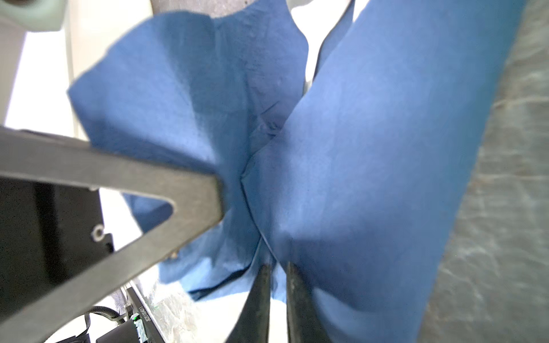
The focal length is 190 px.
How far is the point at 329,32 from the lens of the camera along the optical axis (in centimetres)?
7.8

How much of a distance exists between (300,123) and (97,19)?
0.20 meters

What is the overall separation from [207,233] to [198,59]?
0.188ft

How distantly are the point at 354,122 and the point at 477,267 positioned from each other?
0.191 ft

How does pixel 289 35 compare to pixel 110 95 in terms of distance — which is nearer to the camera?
pixel 110 95

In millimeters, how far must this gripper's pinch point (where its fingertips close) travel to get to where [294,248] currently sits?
15

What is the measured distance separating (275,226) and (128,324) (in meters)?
0.43

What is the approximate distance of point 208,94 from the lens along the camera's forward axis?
2.52 inches

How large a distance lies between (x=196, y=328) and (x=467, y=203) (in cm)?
26.1

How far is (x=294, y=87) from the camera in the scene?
8.7 centimetres

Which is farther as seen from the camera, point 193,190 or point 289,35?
point 289,35

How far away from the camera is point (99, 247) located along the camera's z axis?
0.08 metres

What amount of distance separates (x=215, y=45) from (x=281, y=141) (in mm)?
44

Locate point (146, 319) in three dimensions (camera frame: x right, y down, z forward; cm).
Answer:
(-23.1, 25.5, 34.0)

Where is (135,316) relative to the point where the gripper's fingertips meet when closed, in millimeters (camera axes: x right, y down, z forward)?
(-259, 211, 260)

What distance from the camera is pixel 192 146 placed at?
0.210ft

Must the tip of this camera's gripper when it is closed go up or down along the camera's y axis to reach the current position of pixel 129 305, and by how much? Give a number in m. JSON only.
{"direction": "down", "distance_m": 0.215}

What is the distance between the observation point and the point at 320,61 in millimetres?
81

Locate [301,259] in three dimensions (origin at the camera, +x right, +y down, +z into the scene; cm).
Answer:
(1.2, 4.3, 9.4)

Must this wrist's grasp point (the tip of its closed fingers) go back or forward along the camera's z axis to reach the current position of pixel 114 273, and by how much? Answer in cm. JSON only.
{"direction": "back", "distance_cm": 3.6}

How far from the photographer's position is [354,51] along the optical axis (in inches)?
2.73

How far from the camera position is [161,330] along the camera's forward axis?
0.30 m

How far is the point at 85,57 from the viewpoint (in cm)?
16.0

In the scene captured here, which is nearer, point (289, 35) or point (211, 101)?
point (211, 101)

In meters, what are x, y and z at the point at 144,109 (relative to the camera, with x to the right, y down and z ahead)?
(-0.040, -0.015, 0.058)
